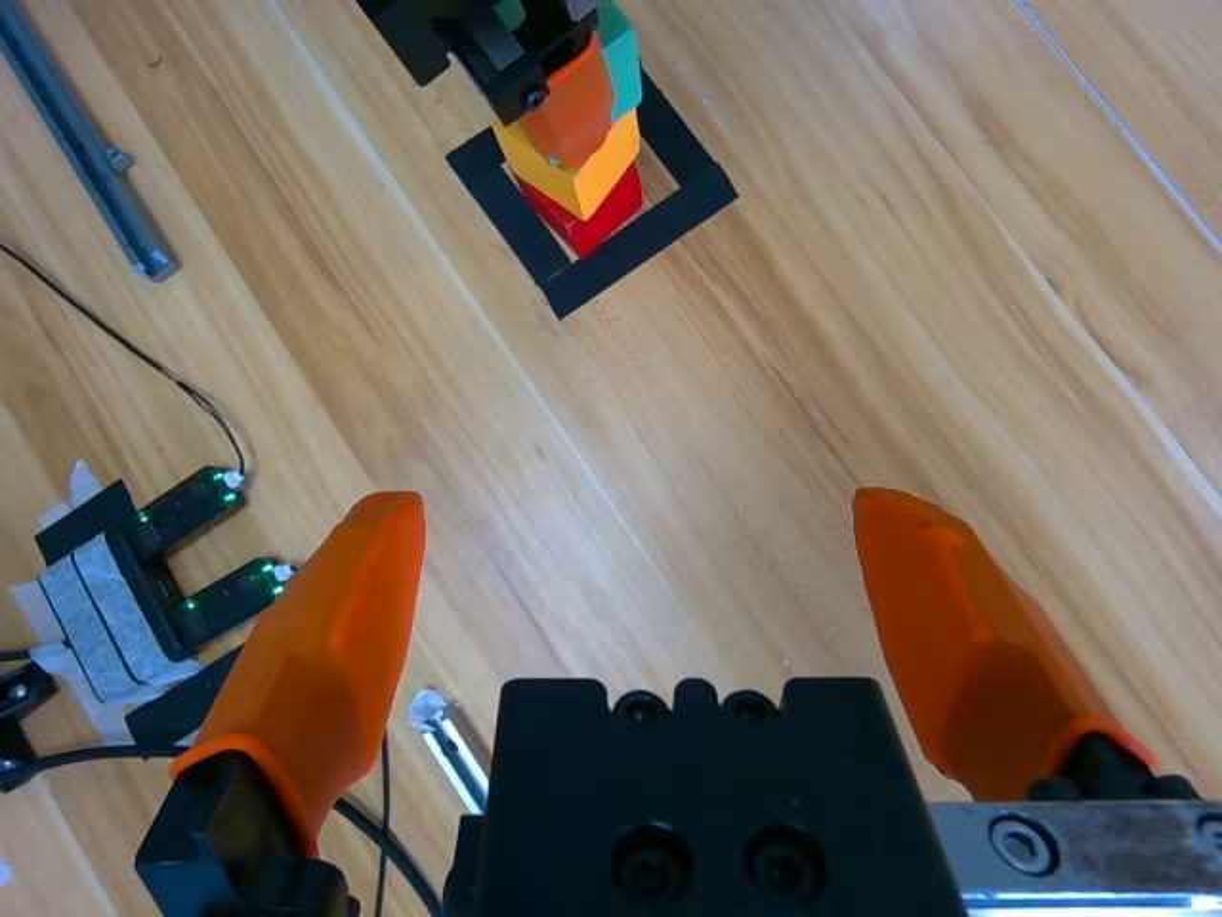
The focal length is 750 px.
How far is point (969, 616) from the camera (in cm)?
10.6
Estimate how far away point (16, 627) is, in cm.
37.7
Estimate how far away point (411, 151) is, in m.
0.368
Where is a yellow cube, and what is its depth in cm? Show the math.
Pixel: (583, 186)
Edges: (514, 174), (632, 162)
Apparent size = √((632 − 514)² + (174 − 162)²) = 119 px
Physical size ≈ 4.9 cm
Depth = focal length × physical size / apparent size = 750 × 4.9 / 119 = 30.9 cm
